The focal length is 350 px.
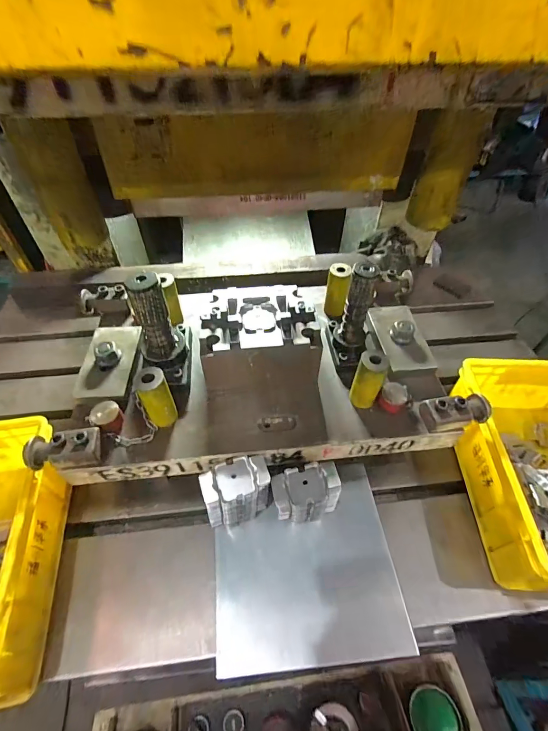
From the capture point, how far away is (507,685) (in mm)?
1094

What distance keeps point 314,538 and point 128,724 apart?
38.1 centimetres

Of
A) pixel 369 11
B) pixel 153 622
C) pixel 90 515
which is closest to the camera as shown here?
pixel 369 11

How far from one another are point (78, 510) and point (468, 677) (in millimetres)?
1422

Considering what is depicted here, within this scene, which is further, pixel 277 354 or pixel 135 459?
pixel 277 354

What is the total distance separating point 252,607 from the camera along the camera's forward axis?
0.498 metres

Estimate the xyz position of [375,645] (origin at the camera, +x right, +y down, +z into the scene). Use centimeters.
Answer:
(13.6, 37.5, 47.1)

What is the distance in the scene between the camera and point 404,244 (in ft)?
2.979

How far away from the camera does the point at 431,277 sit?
96.9 centimetres

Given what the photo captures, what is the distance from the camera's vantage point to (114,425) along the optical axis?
51.8 cm

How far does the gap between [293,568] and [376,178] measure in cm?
51.8

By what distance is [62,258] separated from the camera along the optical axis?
2.869 ft

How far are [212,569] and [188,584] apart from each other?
0.040 metres

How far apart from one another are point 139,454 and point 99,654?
0.872 ft

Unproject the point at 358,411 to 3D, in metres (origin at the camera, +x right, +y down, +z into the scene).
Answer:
(0.133, 0.073, 0.553)

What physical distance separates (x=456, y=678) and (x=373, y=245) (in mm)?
887

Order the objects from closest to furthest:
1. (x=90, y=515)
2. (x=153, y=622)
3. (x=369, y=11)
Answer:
1. (x=369, y=11)
2. (x=153, y=622)
3. (x=90, y=515)

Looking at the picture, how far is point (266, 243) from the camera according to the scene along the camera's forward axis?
3.982 ft

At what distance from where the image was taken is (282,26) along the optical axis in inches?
3.52

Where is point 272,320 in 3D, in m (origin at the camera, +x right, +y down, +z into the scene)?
(-0.003, -0.071, 0.549)

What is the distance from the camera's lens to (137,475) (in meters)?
0.518

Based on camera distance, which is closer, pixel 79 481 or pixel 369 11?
pixel 369 11

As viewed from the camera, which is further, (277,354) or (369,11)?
(277,354)
